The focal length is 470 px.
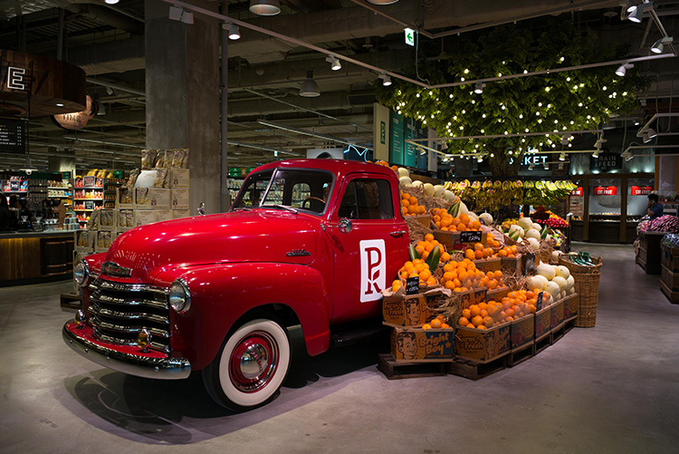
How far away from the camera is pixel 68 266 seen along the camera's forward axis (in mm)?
9820

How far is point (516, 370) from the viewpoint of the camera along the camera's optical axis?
443 centimetres

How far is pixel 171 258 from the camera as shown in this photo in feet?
10.7

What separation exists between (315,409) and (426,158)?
14406 millimetres

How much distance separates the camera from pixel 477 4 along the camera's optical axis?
855cm

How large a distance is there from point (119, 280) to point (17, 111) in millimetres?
9813

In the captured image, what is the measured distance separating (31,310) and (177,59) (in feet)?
14.3

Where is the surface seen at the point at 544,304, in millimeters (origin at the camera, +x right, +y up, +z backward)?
(2312, -878, -5328)

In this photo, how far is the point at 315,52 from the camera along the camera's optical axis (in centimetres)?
1305

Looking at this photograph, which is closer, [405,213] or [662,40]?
[405,213]

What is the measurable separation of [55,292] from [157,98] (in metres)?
3.92

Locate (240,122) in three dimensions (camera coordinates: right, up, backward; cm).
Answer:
(-455, 478, -2169)

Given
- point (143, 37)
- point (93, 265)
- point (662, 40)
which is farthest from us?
point (143, 37)

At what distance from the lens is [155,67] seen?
7.65 meters

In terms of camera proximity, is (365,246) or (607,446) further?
(365,246)

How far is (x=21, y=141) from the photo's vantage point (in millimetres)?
10031

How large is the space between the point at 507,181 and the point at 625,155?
8.26m

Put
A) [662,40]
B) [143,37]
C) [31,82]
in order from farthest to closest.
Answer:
1. [143,37]
2. [31,82]
3. [662,40]

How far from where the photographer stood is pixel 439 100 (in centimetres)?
1081

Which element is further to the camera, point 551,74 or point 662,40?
point 551,74

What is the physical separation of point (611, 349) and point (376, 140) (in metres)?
7.76

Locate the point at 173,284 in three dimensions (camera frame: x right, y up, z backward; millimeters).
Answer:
(-1062, -370, -3021)

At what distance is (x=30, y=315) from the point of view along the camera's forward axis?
21.2 ft
